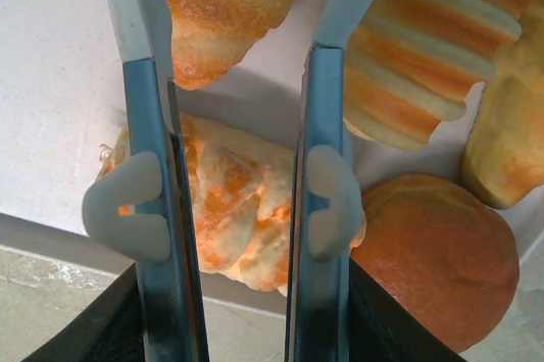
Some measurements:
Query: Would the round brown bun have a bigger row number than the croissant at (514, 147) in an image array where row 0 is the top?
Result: yes
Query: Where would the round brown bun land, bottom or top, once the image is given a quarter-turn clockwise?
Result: bottom
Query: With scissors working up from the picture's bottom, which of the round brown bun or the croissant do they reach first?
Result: the round brown bun
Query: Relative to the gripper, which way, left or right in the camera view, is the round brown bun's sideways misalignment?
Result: right
